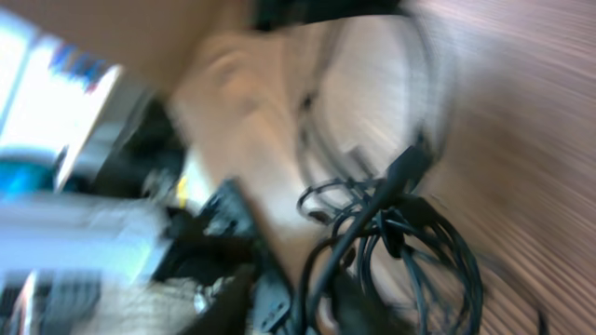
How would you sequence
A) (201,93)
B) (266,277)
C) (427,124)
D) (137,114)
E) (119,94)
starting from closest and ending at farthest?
1. (427,124)
2. (266,277)
3. (201,93)
4. (119,94)
5. (137,114)

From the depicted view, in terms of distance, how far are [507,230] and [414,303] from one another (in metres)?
0.107

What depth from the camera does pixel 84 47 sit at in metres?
0.633

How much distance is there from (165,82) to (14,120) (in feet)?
5.699

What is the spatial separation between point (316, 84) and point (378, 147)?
15.0cm

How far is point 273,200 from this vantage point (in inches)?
17.62

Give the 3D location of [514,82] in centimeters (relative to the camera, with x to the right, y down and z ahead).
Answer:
(20.2, -7.8, 27.5)

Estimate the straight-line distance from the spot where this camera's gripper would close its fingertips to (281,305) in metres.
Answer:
0.290

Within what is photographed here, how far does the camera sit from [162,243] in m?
0.285

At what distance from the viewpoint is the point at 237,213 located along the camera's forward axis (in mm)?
453

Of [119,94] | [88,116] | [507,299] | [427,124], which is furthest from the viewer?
[119,94]

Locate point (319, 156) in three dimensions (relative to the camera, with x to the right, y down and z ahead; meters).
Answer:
(0.034, -0.014, 0.408)

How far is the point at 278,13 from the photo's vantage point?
0.190m

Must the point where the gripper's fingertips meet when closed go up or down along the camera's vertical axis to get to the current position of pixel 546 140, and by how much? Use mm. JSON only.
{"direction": "up", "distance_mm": 57}

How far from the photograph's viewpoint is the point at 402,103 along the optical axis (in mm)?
344

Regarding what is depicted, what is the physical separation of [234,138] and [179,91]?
1.013 ft

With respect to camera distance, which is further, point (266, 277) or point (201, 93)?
point (201, 93)

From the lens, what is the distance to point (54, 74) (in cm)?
173.9

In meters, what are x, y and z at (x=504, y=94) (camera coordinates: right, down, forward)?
(0.195, -0.068, 0.279)

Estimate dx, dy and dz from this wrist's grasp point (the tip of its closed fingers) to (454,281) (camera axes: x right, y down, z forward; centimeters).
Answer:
(14.5, 6.9, 17.6)

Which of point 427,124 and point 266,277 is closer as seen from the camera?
point 427,124

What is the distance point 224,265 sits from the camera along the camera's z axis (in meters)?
0.347

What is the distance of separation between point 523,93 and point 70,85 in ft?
7.339

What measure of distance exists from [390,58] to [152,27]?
561 mm

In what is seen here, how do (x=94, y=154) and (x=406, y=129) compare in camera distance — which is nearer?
(x=406, y=129)

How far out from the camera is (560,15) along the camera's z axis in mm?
264

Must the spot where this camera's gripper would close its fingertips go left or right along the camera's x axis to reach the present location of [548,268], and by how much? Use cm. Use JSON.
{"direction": "right", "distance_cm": 19.7}
